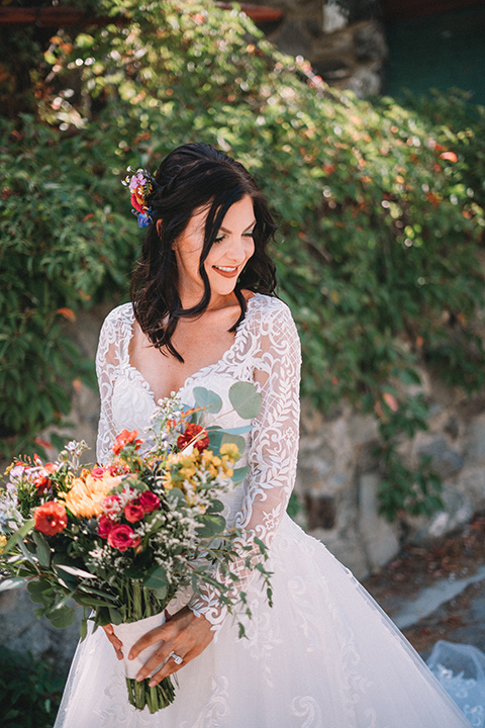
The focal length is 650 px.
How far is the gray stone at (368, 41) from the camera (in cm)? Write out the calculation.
Edges: (371, 20), (371, 62)
Physical span ~ 33.1 cm
Span in pixels = 62 - 20 = 42 px
Distance = focal length * physical span / span in pixels = 650 * 33.1 / 42 = 512.3 cm
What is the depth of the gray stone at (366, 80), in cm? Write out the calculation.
Edges: (345, 83), (381, 83)
Physical span ~ 29.2 cm
Span in pixels = 381 - 345 = 36 px
Distance = focal length * physical span / span in pixels = 650 * 29.2 / 36 = 527.2 cm
